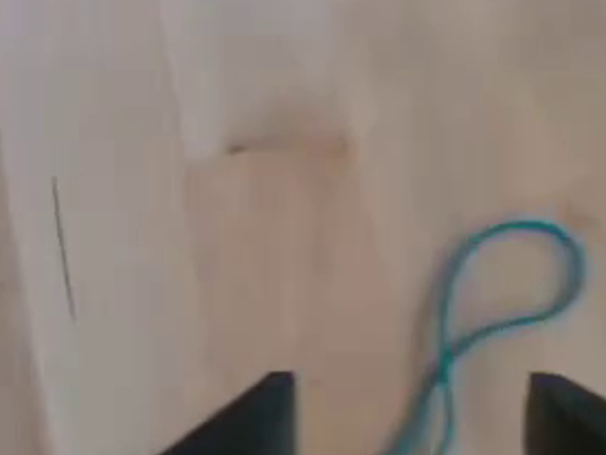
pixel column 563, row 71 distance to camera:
20cm
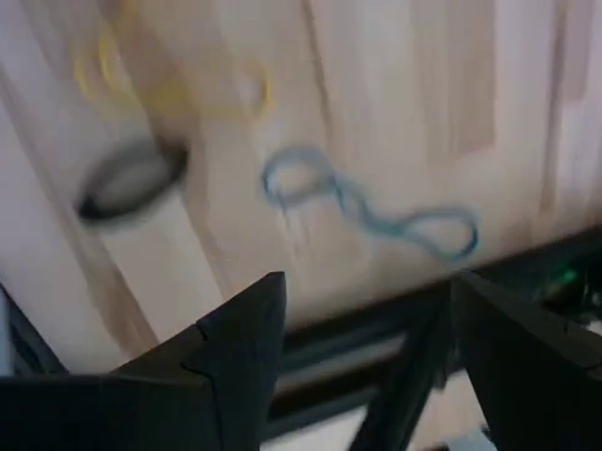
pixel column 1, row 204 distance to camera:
20cm
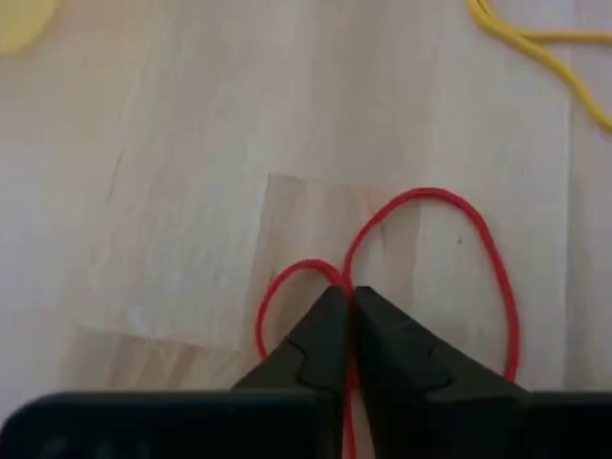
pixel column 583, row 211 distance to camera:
11cm
